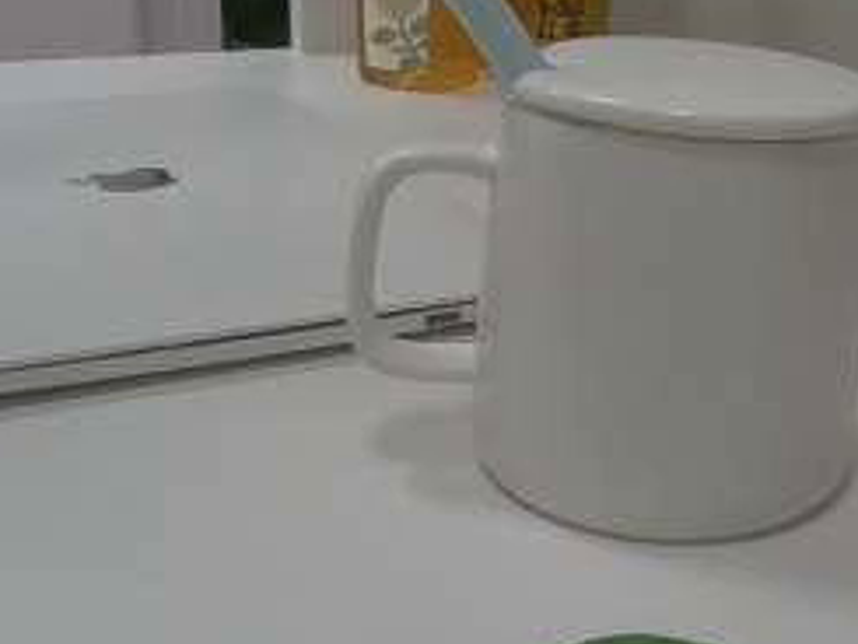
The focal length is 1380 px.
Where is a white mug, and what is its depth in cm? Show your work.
Position in the image: (663, 365)
Edges: (588, 526), (628, 41)
Span in the image = √((628 - 588)² + (526 - 41)²) = 487 px
True span ≈ 11.0 cm
Depth = focal length × true span / span in the image = 1380 × 11.0 / 487 = 31.2 cm
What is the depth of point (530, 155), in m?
0.29
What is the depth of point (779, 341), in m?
0.29
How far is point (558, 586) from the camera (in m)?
0.29
